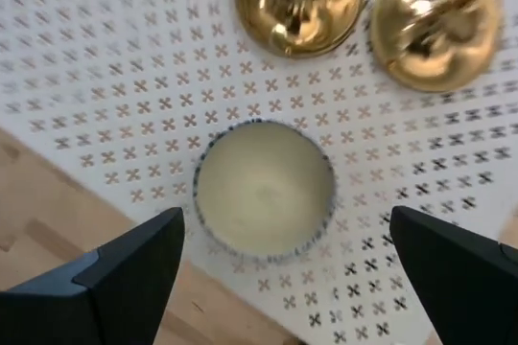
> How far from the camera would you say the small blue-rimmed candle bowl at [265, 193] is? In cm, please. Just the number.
13.5
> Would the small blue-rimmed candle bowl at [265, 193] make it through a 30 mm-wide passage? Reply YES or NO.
NO
